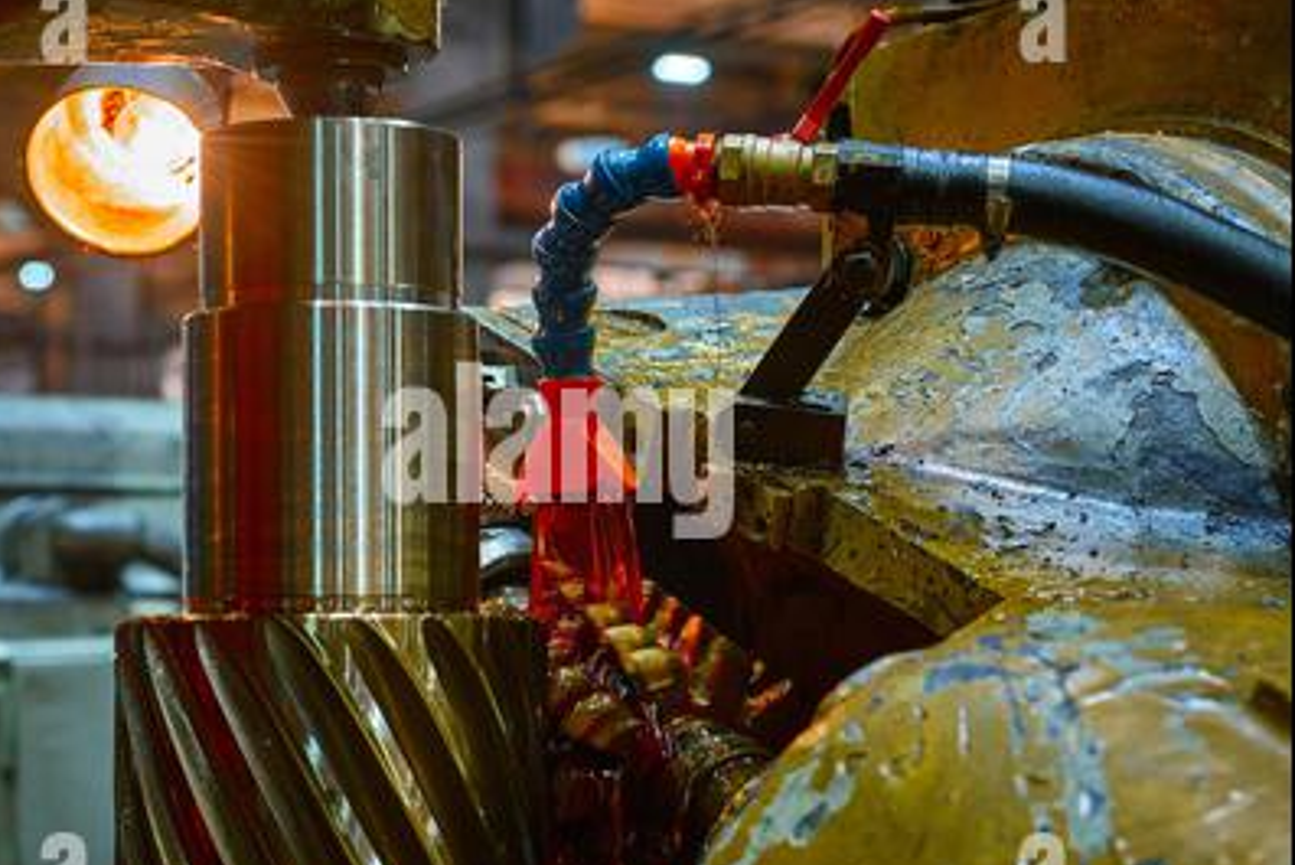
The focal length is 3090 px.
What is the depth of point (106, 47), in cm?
169.0
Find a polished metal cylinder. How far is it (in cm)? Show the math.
Pixel: (334, 373)
Edges: (327, 119), (334, 608)
Apparent size = √((334 − 327)² + (608 − 119)²) = 489 px
Physical size ≈ 24.2 cm
Distance from the camera = focal length × physical size ÷ apparent size = 3090 × 24.2 ÷ 489 = 152.9 cm
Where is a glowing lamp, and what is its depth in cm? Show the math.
Pixel: (122, 155)
Edges: (83, 239), (167, 66)
Apparent size = √((167 − 83)² + (239 − 66)²) = 192 px
Physical size ≈ 11.2 cm
Distance from the camera = focal length × physical size ÷ apparent size = 3090 × 11.2 ÷ 192 = 180.2 cm
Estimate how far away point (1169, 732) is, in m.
1.293
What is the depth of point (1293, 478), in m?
1.503
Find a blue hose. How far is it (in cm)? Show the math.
Pixel: (582, 246)
Edges: (543, 367), (660, 135)
Apparent size = √((660 − 543)² + (367 − 135)²) = 260 px
Physical size ≈ 13.9 cm
Distance from the camera = focal length × physical size ÷ apparent size = 3090 × 13.9 ÷ 260 = 165.2 cm
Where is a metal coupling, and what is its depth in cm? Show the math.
Pixel: (774, 171)
Edges: (716, 168), (833, 177)
Apparent size = √((833 − 716)² + (177 − 168)²) = 117 px
Physical size ≈ 5.9 cm
Distance from the camera = focal length × physical size ÷ apparent size = 3090 × 5.9 ÷ 117 = 155.8 cm
